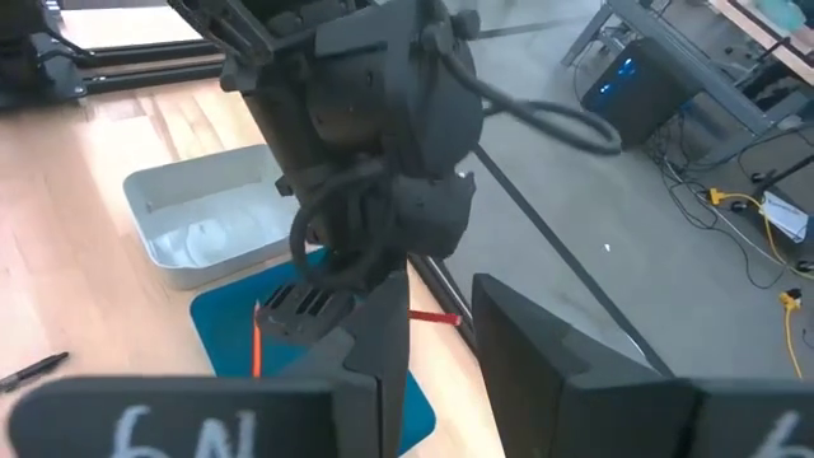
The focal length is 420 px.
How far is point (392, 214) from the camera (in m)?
0.239
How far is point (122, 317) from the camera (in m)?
0.471
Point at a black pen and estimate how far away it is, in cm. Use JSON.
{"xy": [43, 367], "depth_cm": 41.8}
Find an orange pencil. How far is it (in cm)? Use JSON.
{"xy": [256, 356], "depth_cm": 47.9}
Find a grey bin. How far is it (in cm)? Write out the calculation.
Position in the image: (213, 215)
Edges: (195, 158), (237, 270)
Span in the image = √((237 − 195)² + (270 − 158)²) = 120 px
Real span ≈ 15.4 cm
Depth = focal length × real span / span in the image = 420 × 15.4 / 120 = 53.9 cm
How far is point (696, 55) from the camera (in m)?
2.346
